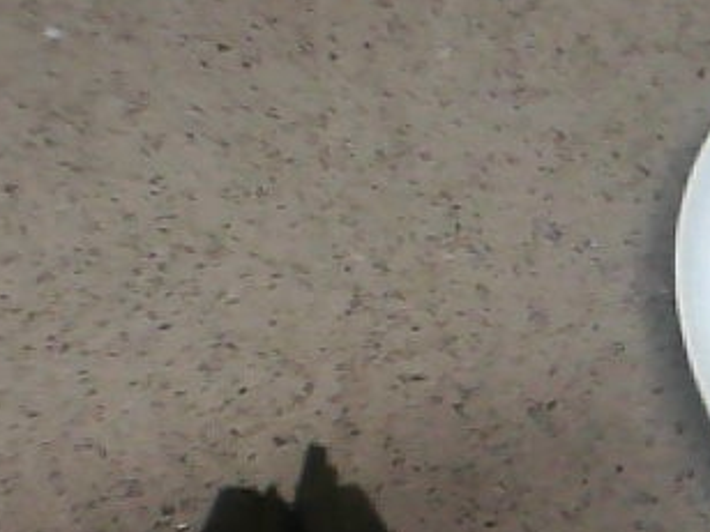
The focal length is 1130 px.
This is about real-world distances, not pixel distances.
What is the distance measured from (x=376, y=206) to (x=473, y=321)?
4.2 cm

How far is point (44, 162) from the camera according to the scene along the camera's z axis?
308mm

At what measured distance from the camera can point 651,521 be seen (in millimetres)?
267

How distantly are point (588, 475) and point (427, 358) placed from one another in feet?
0.157

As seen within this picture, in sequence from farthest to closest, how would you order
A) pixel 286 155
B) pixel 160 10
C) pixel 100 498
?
1. pixel 160 10
2. pixel 286 155
3. pixel 100 498

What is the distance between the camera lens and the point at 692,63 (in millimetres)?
329

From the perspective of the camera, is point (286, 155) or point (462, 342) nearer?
point (462, 342)

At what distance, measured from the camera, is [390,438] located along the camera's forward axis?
27.3 cm

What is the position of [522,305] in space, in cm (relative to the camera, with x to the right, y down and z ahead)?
(4.3, 1.0, 29.1)

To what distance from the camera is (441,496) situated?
0.267 meters

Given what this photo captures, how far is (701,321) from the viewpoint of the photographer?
0.911ft

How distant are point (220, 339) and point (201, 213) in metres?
0.038

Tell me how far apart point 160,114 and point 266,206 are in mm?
43

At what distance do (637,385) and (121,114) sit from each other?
6.18 inches

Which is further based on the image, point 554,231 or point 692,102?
point 692,102

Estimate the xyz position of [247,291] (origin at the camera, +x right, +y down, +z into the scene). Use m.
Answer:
(-0.028, 0.007, 0.291)

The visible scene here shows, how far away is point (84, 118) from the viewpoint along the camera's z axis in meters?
0.315

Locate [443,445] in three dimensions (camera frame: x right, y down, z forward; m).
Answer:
(0.021, 0.044, 0.273)

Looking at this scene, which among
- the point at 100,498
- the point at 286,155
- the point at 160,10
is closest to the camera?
the point at 100,498

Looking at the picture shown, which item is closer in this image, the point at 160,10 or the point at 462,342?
the point at 462,342

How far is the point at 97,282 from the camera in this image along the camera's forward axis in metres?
0.291

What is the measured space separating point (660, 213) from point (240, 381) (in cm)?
12.0

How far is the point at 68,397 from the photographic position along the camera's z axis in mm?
275
